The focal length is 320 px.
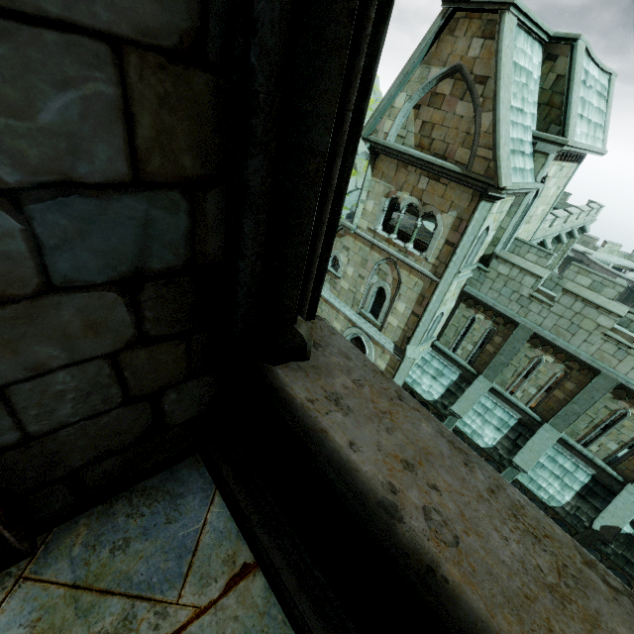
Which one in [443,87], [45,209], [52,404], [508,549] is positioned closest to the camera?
[45,209]

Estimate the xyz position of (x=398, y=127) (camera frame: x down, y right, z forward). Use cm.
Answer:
(-778, 335, 1300)

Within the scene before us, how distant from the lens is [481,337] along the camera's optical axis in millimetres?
15422

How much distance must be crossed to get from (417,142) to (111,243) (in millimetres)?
14385

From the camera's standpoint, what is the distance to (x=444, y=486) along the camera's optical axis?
1215 millimetres

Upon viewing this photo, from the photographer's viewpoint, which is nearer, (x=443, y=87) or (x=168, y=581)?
(x=168, y=581)

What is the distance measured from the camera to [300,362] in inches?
61.5

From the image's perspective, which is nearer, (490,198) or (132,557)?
(132,557)

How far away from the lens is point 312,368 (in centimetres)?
155

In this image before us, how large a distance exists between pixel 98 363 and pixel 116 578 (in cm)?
108

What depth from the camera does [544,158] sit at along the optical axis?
39.3 feet

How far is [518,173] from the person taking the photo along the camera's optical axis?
37.2 ft

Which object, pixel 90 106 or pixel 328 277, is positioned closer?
pixel 90 106

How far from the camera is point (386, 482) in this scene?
1.14m

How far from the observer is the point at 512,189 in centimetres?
1107

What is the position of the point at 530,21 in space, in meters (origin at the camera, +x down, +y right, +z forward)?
(-9.22, 6.66, 9.88)

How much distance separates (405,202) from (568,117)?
604cm

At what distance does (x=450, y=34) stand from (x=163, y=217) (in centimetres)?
1421

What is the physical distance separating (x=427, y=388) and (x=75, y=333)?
58.8 feet

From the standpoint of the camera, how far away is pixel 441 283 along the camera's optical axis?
13.4 metres

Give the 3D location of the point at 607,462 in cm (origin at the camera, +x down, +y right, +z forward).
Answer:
(597, 1196, 1304)

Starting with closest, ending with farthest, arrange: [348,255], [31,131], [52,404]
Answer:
[31,131]
[52,404]
[348,255]

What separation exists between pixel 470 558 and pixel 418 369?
57.9 ft
